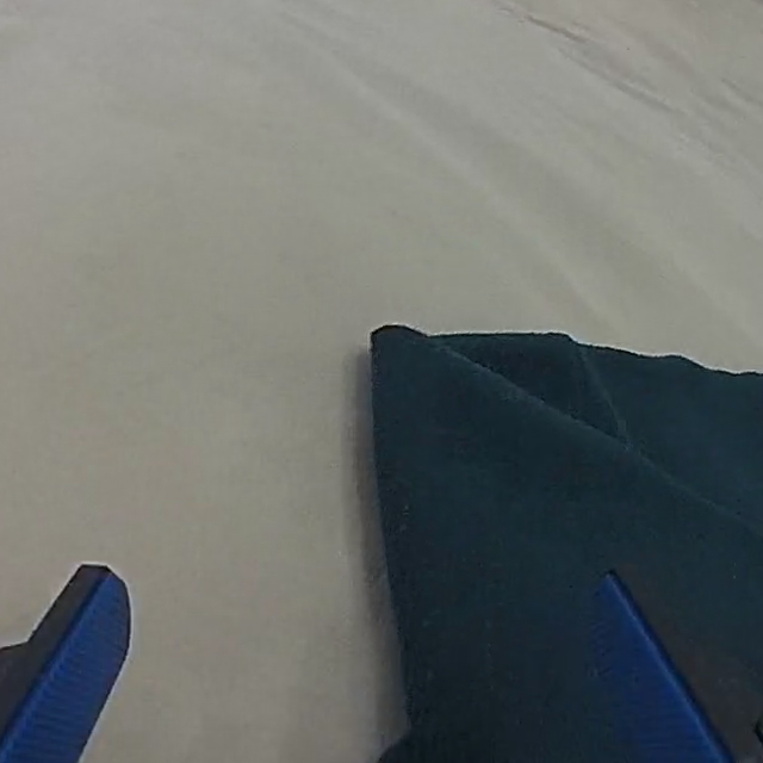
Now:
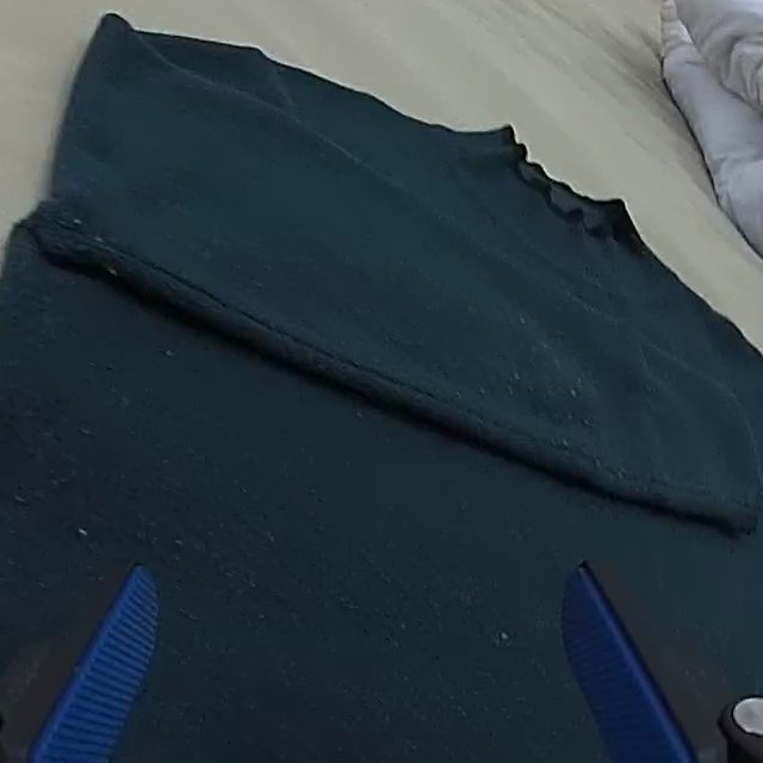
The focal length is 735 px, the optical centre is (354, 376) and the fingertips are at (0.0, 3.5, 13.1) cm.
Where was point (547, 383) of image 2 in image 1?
out of view
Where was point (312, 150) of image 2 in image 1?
[663, 503]
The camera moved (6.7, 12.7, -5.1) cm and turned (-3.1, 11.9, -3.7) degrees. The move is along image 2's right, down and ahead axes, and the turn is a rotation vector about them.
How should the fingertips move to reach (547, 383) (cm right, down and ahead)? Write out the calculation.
Same point in image 1: out of view, so can't triangulate
Depth by eye: about 27.8 cm
Right of the camera: about 7.5 cm
Down from the camera: about 0.3 cm
From the fingertips = (right, down, depth) - fingertips = (7.5, 0.3, 27.8) - (0.0, 3.5, 13.1) = (7.5, -3.2, 14.7) cm
Is that point where the fingertips would close? no
